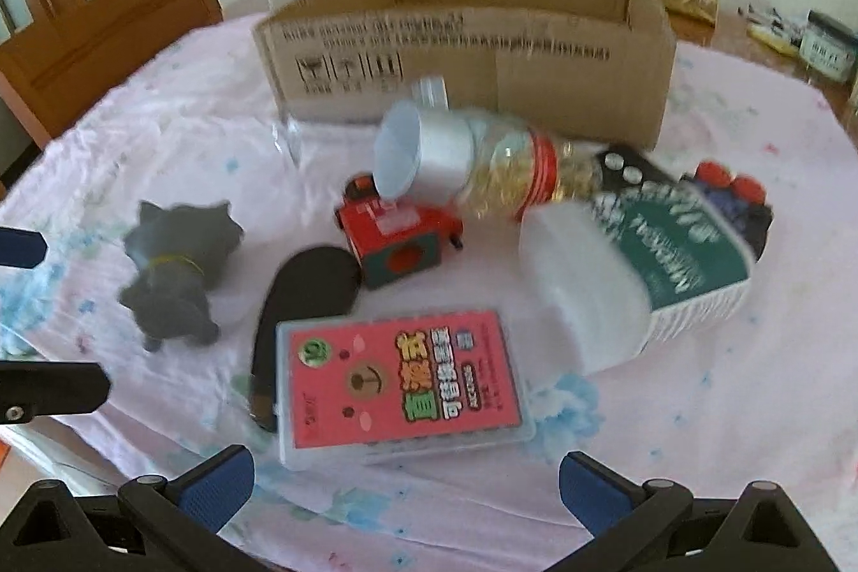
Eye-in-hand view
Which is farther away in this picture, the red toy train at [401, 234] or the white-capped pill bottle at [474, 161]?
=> red toy train
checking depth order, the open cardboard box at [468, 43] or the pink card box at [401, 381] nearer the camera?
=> pink card box
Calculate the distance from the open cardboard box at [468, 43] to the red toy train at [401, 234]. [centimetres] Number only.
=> 12.6
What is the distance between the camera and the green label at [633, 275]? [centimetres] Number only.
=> 14.6
